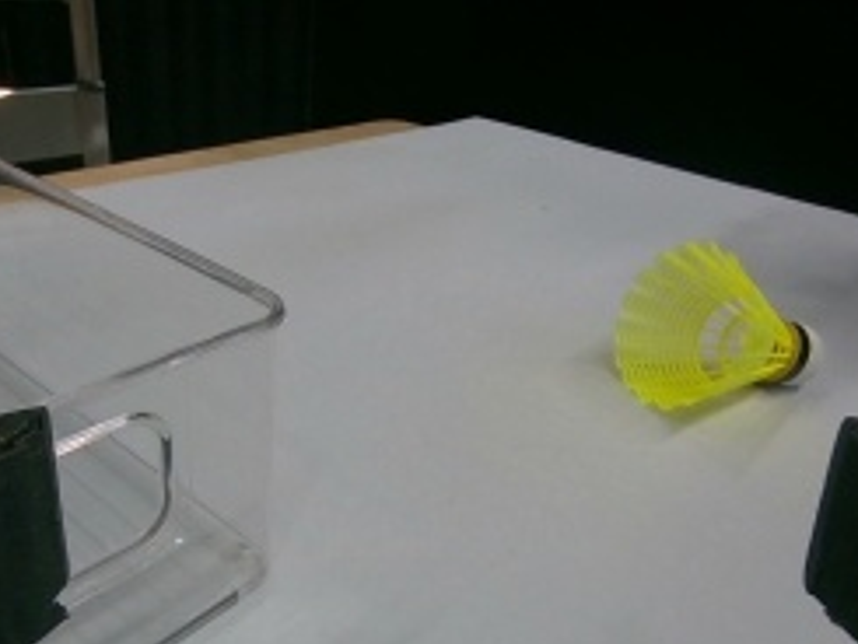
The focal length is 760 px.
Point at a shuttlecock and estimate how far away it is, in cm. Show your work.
Location: (702, 323)
Opposite edges: (635, 397), (759, 285)
Size in the image = sqrt((759 - 635)^2 + (397 - 285)^2) = 167 px
True size: about 6.4 cm
Distance = focal length * true size / size in the image = 760 * 6.4 / 167 = 29.1 cm
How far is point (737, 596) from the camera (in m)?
0.214
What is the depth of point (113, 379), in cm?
13.5
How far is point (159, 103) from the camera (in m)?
1.683
